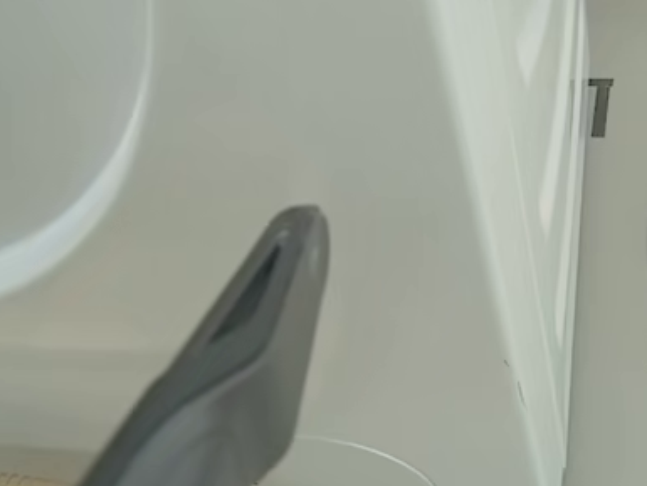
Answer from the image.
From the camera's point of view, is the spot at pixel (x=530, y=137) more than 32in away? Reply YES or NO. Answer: NO
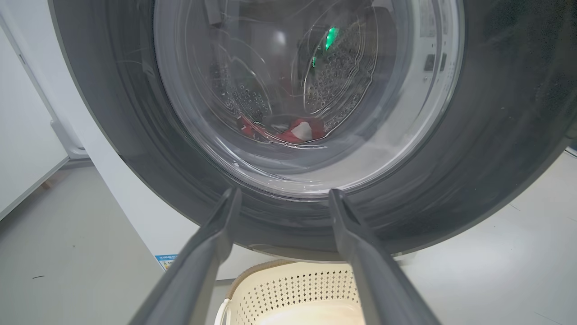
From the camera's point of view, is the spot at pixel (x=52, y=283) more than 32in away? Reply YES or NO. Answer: NO
